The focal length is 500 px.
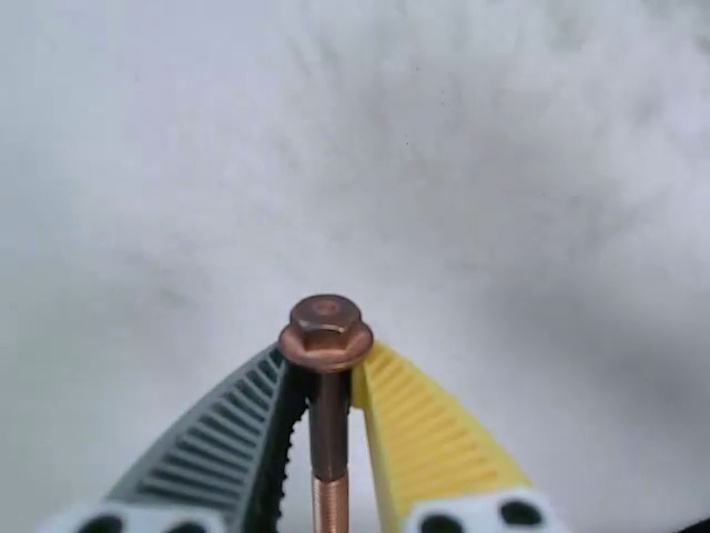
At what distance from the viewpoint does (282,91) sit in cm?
22.4

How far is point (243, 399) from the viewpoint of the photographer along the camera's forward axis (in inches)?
3.96

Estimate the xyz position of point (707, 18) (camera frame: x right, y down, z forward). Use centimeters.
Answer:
(14.0, -10.1, 19.8)

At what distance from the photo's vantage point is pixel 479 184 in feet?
0.720

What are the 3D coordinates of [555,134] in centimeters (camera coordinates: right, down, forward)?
(8.4, -5.7, 21.3)

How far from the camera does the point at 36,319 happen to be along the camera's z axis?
25.4cm

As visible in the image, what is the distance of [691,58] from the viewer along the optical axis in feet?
0.661

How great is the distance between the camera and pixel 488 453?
0.277 feet

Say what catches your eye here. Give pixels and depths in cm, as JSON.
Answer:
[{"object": "copper-coloured bolt", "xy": [326, 428], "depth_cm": 12.1}]

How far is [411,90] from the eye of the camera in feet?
0.712

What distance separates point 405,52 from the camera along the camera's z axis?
21.5 centimetres

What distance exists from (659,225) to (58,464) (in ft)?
1.031

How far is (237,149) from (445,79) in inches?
3.83

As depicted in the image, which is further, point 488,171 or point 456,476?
point 488,171

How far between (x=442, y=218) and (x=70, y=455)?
22.6cm

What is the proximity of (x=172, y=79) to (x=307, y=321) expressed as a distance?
0.172 metres

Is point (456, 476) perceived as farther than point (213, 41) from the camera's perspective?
No
